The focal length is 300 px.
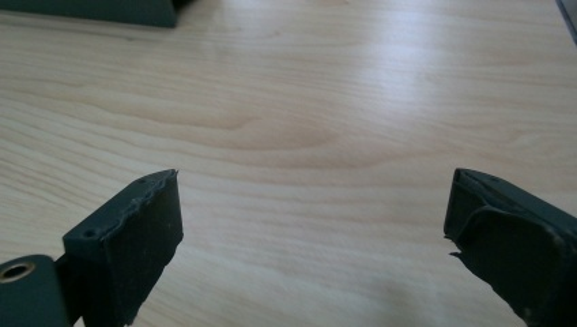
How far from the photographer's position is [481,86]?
0.188 m

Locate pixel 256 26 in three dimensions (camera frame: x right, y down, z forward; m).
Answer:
(-0.027, -0.115, 0.249)

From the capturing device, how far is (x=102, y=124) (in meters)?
0.189

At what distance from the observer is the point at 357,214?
14.1 centimetres

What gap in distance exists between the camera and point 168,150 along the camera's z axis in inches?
6.79

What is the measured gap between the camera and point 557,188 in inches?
5.60

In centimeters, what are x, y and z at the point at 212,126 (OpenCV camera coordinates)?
(-4.6, -2.3, 18.2)

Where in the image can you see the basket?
(102, 11)

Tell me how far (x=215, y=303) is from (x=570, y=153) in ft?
0.626

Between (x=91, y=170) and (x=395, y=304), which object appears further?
(x=91, y=170)

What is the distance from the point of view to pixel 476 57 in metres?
0.205

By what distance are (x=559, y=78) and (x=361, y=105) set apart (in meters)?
0.129

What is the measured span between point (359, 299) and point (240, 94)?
0.465 ft

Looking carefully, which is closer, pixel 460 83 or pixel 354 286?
pixel 354 286

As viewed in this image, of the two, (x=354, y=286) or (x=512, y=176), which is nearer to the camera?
(x=354, y=286)

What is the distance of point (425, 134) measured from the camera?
168 mm

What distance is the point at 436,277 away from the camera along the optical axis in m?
0.122

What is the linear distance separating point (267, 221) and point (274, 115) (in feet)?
0.235
